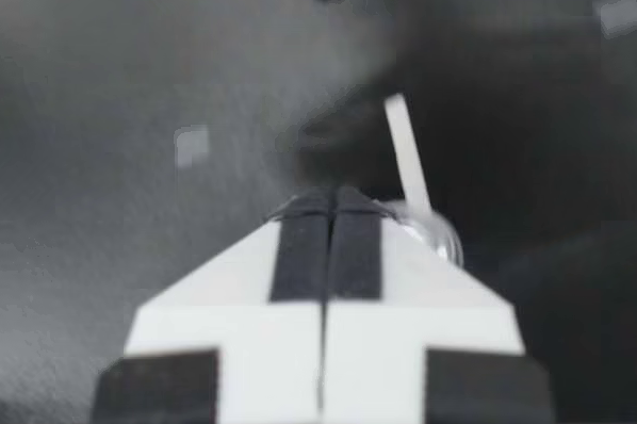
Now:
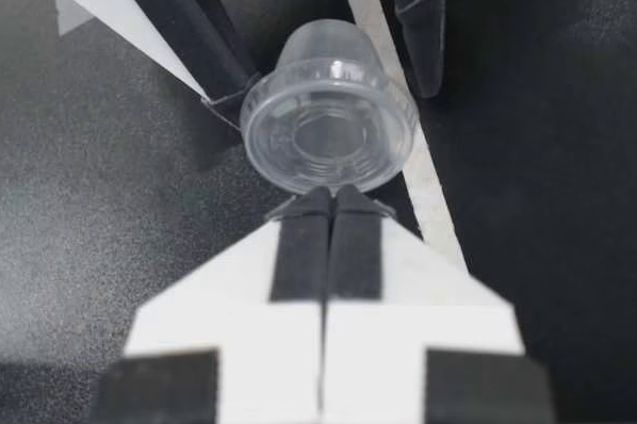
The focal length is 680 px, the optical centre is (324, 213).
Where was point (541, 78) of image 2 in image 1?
[531, 257]
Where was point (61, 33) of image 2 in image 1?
[176, 165]
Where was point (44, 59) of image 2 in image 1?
[160, 182]
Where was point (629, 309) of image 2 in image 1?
[576, 422]
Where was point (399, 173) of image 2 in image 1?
hidden
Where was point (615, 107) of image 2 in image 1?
[578, 284]
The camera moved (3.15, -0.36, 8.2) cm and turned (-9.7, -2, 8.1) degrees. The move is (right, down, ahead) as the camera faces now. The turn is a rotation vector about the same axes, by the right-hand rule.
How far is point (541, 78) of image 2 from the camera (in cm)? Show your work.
Match in image 1: (531, 257)
Lens distortion: small
With the camera's turn undone = (531, 257) rotated by (9.7, 2, -8.1) degrees = (555, 110)
Disparity in y = 110 - 78 = 32 px
Pixels from centre = 110 - 213 = -103 px
Depth = (focal length × move down - pixels from centre × move ahead) / disparity = (680 × (-0.36) - (-103) × 8.2) / 32 = (-244.8 - (-844.6)) / 32 = 599.8 / 32 = 18.7 cm
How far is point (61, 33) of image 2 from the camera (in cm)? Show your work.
Match in image 1: (176, 165)
Lens distortion: small
With the camera's turn undone = (176, 165) rotated by (9.7, 2, -8.1) degrees = (184, 68)
Disparity in x = 184 - 61 = 123 px
Pixels from centre = 184 - 324 = -140 px
Depth = (focal length × move right - pixels from centre × move ahead) / disparity = (680 × 3.15 - (-140) × 8.2) / 123 = (2142 - (-1148)) / 123 = 3290 / 123 = 26.7 cm
